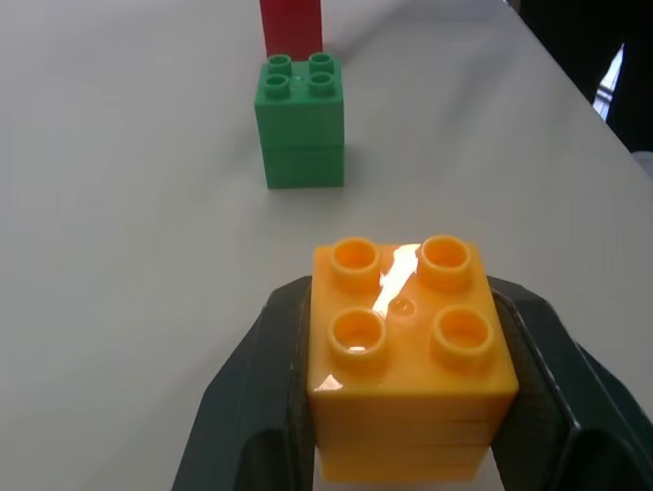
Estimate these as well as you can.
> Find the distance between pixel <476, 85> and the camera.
Around 0.219 m
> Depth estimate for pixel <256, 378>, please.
Around 0.063 m
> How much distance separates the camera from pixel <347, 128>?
Around 0.199 m
